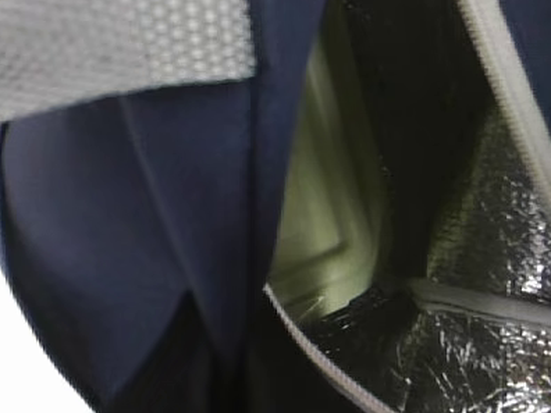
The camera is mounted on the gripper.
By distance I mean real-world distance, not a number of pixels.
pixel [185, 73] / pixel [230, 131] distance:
0.4 in.
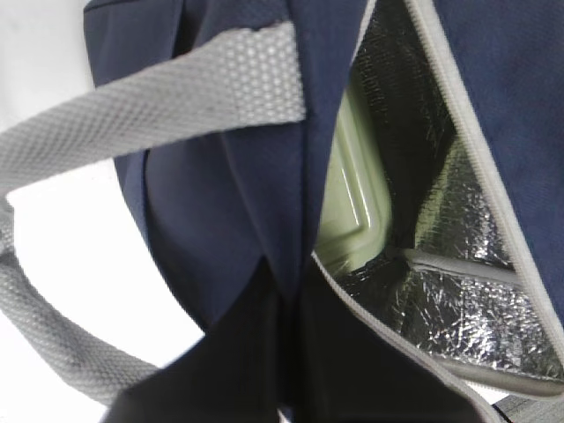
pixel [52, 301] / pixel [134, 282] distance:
2.0 in.
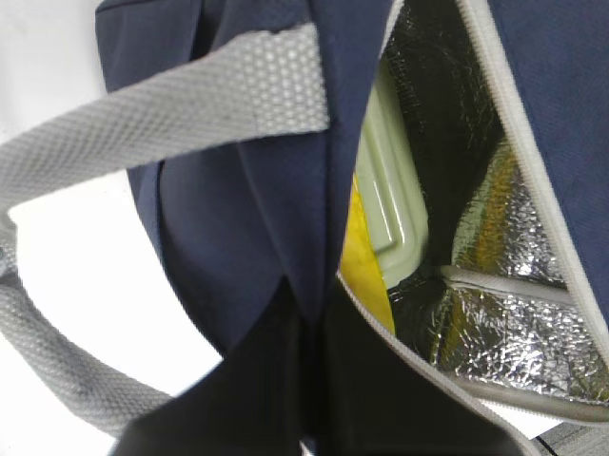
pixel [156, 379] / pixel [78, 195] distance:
4.9 in.
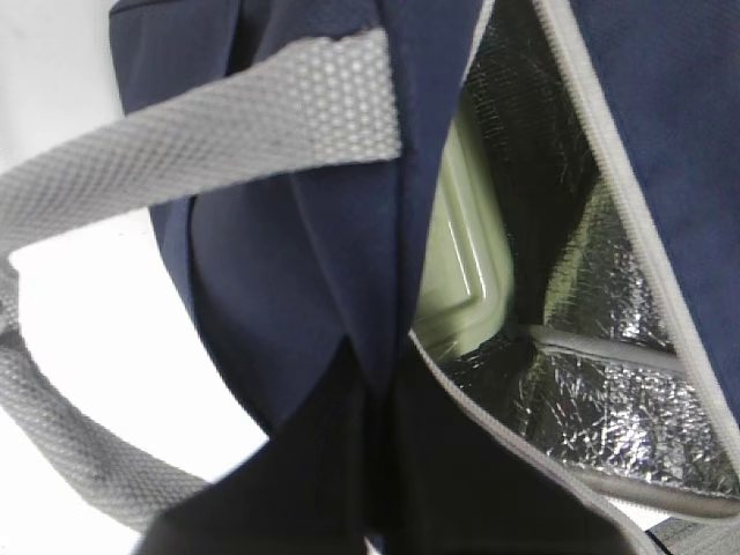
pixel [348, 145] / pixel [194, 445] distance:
10.1 in.
